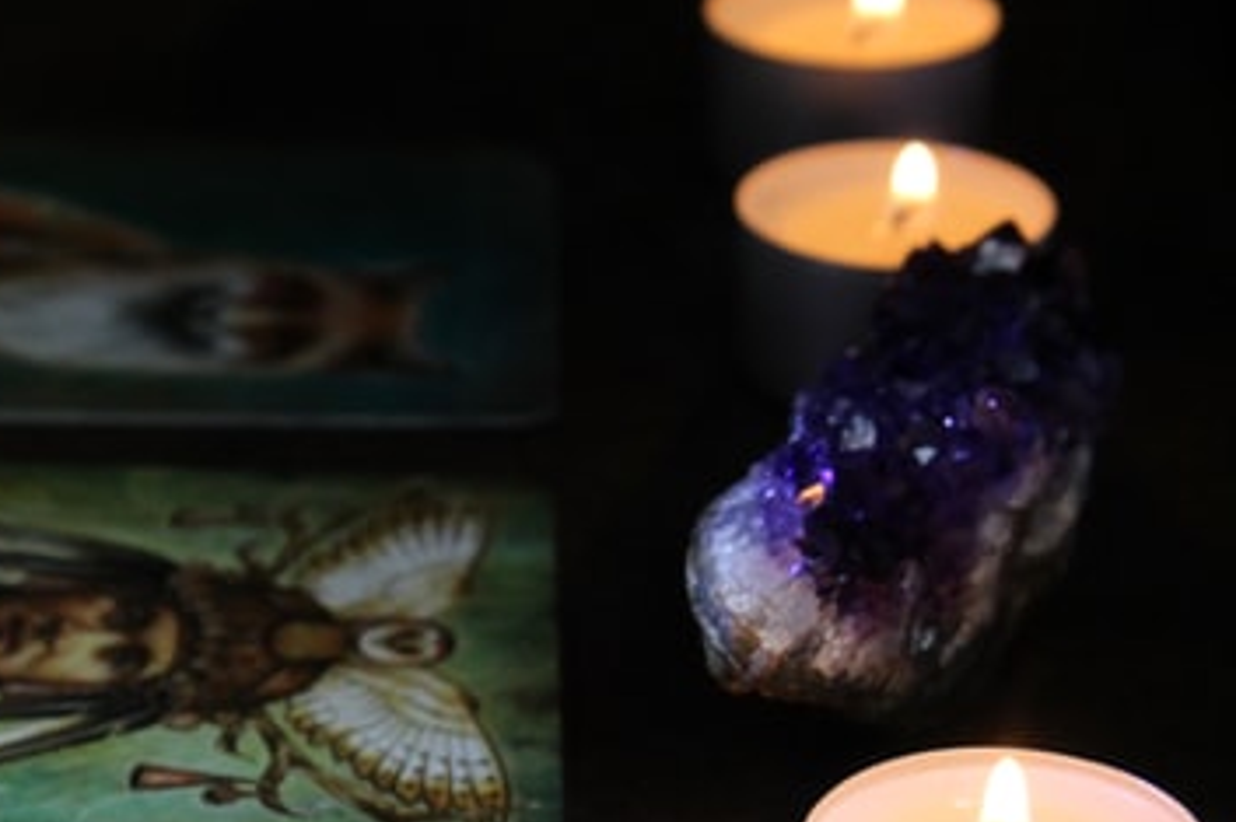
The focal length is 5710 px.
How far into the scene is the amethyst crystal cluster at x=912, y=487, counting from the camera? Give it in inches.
23.2

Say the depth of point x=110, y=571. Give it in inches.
25.6

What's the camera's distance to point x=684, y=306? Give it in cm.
73.1

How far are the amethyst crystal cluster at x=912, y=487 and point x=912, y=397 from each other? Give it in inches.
0.5

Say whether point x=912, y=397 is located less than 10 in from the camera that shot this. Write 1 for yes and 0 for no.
0

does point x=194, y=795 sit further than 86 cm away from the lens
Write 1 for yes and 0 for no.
0

